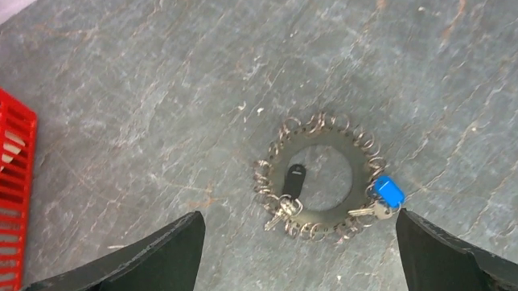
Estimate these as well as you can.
Direction check: does moving the blue-tagged key to the black tag mean going left or right in the image?
left
do the fingertips undershoot the black tag when the gripper goes 20 in forward?
no
